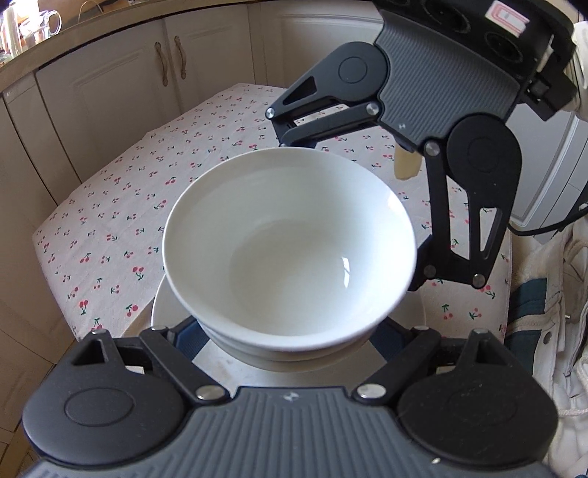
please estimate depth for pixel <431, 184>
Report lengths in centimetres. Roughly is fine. around 12cm
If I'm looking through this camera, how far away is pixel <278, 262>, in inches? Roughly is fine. around 6in
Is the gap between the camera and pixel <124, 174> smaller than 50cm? yes
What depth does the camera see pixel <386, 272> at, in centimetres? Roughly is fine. around 12cm
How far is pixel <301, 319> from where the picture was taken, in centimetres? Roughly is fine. around 13cm
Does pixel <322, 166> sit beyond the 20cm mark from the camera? no
